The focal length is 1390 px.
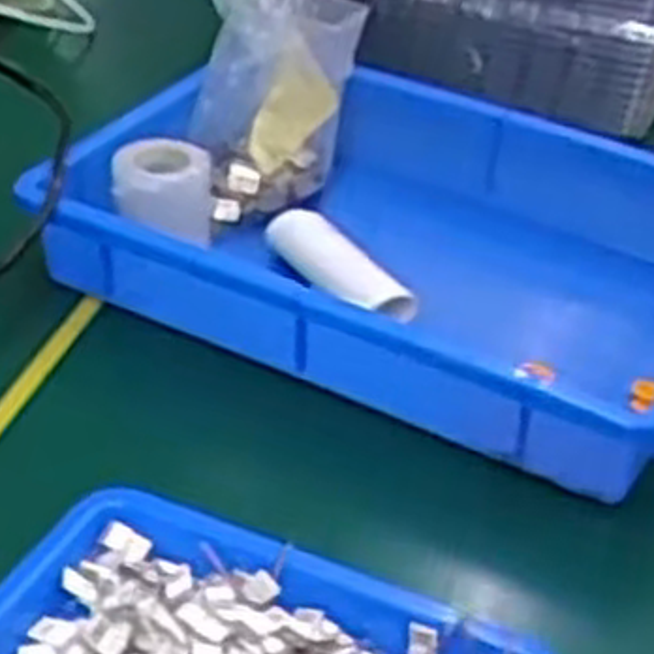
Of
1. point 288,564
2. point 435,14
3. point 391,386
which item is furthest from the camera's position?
point 435,14

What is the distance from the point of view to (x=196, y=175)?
2.517 ft

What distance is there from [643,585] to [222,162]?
0.36 meters

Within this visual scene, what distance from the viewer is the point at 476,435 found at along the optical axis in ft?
2.17

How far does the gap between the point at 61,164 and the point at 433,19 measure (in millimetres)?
315

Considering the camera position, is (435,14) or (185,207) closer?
(185,207)

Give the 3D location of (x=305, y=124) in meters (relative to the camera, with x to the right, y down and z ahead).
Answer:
(-0.013, -0.120, 0.829)

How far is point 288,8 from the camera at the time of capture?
2.725 feet

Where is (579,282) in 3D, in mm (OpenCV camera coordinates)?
(145, -25, 800)

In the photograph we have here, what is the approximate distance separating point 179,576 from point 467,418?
16.0 centimetres

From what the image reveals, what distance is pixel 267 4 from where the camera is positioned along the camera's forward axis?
0.85 metres

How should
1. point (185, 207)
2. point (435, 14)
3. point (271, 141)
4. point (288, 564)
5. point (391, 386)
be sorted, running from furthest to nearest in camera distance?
point (435, 14) → point (271, 141) → point (185, 207) → point (391, 386) → point (288, 564)

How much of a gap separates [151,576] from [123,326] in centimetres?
20.7

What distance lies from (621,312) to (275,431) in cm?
21.4

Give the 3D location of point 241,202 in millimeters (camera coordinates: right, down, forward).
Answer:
(-51, -74, 827)

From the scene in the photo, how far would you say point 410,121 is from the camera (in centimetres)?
85.9

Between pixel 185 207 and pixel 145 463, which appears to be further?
pixel 185 207

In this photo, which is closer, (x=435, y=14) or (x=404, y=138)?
(x=404, y=138)

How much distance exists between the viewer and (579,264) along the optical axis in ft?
2.67

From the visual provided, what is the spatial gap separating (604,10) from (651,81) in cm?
5.8

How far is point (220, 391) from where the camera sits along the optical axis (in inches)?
28.10

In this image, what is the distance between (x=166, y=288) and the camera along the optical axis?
721mm

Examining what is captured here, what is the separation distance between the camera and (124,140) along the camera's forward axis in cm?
80.0
